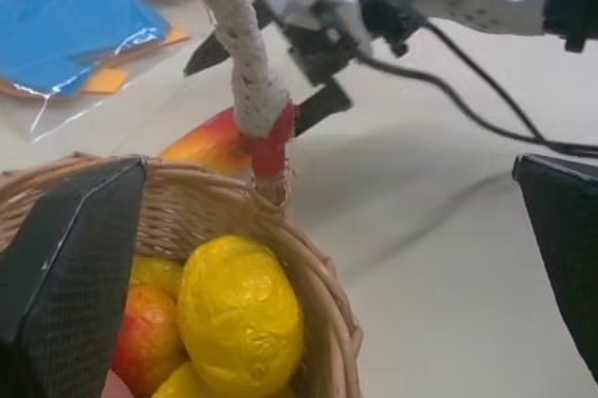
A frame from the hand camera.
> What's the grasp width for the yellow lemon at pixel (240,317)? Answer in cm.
approximately 4.6 centimeters
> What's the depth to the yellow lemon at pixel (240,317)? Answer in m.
approximately 0.199 meters
